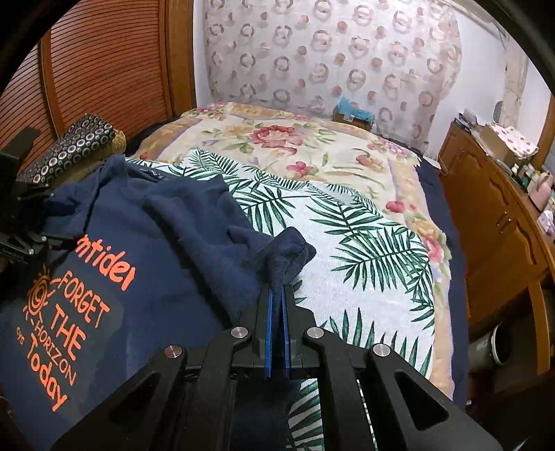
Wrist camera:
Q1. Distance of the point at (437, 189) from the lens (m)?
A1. 0.905m

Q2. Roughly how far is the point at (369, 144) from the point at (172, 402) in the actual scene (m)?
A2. 1.284m

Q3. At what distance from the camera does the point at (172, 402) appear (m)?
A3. 0.045m

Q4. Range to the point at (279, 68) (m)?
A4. 1.545m

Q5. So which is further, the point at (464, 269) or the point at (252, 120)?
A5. the point at (252, 120)

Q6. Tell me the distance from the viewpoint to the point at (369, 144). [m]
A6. 1.080m

